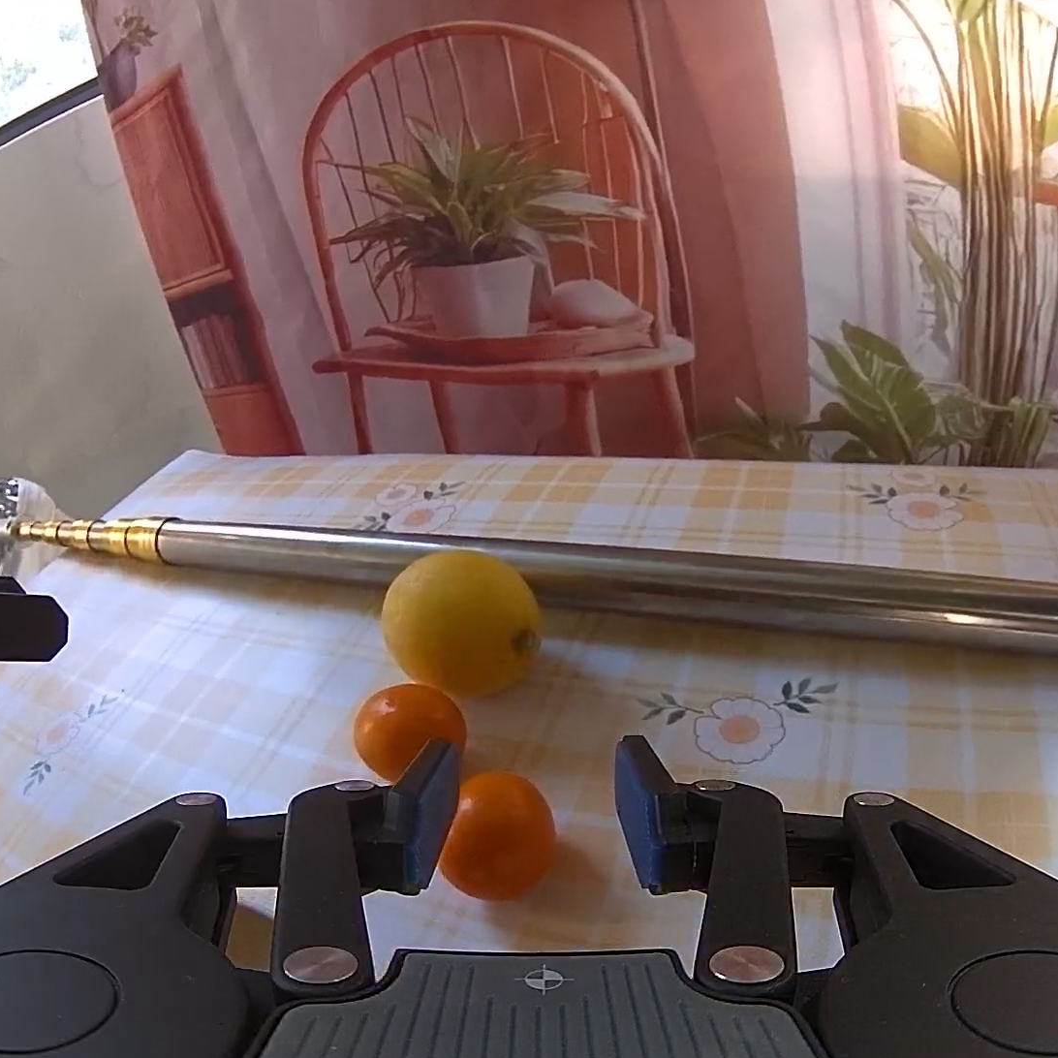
(1) Width of the lemon please. Reply in plain English.
Solution: For the lemon, the width is 2.3in.
(2) the lemon or the orange at (501, 844) nearer to camera
Reply in plain English.
Solution: In the comparison between the lemon and the orange at (501, 844), the closer to the camera is the orange.
